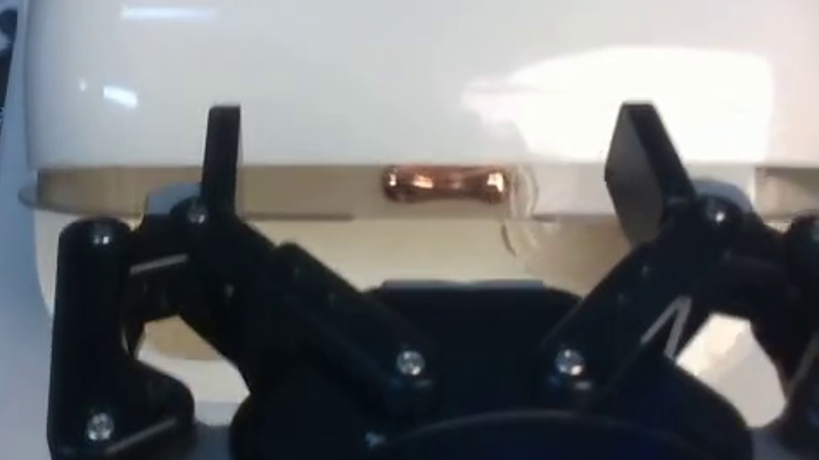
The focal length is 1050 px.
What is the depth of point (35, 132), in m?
0.385
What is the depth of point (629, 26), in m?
0.350
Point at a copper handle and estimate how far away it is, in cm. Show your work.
Position in the image: (448, 184)
Edges: (382, 185), (510, 185)
Size in pixels = 510 - 382 = 128 px
True size: about 4.3 cm
Depth = focal length * true size / size in pixels = 1050 * 4.3 / 128 = 35.3 cm
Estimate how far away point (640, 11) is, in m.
0.350
